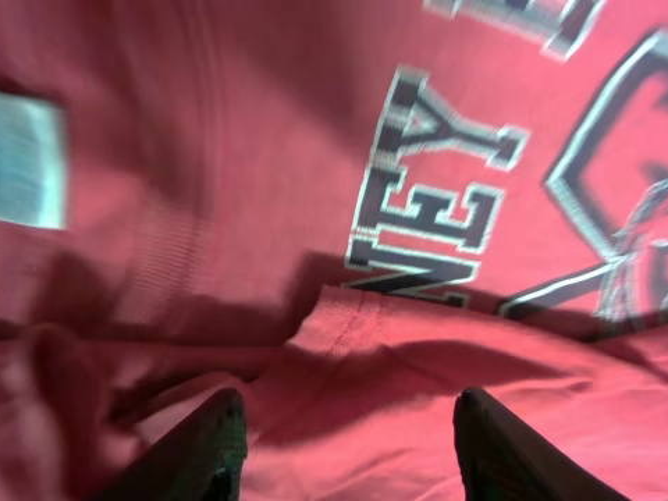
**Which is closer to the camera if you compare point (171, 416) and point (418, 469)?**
point (171, 416)

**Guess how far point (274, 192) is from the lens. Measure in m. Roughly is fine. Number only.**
0.13

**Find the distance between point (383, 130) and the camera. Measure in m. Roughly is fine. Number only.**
0.12

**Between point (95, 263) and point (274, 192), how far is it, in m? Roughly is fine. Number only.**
0.05

